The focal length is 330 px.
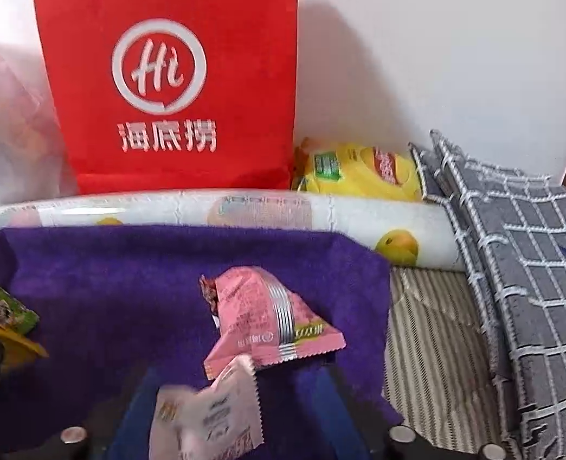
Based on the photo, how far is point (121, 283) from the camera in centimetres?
24.3

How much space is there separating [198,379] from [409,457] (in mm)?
157

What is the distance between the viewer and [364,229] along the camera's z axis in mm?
270

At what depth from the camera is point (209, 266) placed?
26.0cm

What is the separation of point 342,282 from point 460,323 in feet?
0.393

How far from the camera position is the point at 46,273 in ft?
0.807

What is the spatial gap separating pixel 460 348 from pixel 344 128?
0.925ft

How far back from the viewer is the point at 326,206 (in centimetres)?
27.5

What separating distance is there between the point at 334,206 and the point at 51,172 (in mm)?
306

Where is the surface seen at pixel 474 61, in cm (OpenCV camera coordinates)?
(24.7, -22.2, 33.4)

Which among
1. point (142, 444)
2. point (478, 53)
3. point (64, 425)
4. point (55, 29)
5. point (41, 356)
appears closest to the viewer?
point (142, 444)

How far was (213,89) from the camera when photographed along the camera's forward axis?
0.253m

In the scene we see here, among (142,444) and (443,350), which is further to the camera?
(443,350)

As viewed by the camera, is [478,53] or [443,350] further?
[478,53]

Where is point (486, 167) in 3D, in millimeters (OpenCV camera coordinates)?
(236, -81, 330)

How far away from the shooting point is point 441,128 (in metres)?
0.392

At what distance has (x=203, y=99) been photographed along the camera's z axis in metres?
0.258

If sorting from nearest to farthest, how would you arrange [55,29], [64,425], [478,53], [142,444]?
[142,444] → [64,425] → [55,29] → [478,53]

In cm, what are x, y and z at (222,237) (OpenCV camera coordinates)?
(-4.8, 0.5, 25.9)

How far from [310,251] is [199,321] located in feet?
0.325

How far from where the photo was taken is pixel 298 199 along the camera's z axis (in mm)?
276

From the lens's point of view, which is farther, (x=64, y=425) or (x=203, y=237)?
(x=203, y=237)

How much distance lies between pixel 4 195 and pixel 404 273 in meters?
0.423
